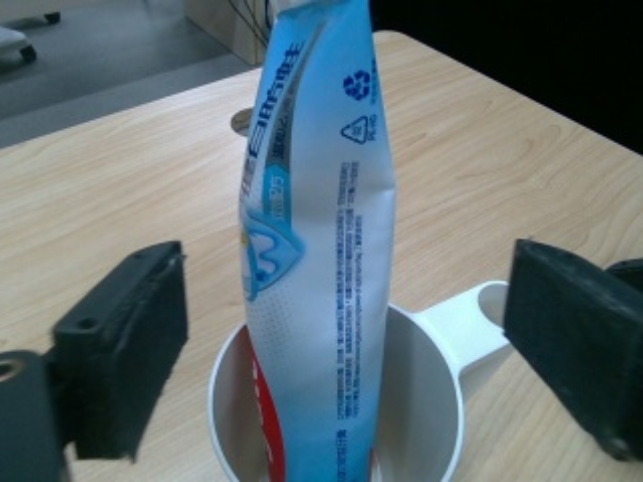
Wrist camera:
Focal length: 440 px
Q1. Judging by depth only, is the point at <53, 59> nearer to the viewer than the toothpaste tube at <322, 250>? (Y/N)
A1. N

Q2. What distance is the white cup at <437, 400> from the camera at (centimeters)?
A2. 14.4 cm

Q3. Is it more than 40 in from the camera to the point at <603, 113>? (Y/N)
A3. N

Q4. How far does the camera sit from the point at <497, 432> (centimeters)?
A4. 22.4 cm

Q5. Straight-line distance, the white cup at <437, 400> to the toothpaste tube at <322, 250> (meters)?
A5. 0.068 m

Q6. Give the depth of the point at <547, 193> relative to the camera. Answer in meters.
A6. 0.348 m

